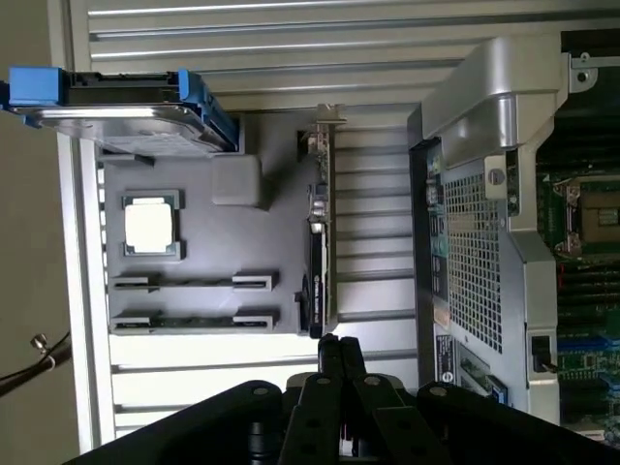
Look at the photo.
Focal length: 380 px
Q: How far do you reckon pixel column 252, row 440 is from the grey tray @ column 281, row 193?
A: 0.276 meters
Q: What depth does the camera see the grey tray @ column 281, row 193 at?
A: 0.355 meters
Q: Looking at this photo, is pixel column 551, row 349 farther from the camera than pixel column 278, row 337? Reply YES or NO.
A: NO
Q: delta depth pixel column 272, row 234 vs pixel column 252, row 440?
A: 0.260 meters
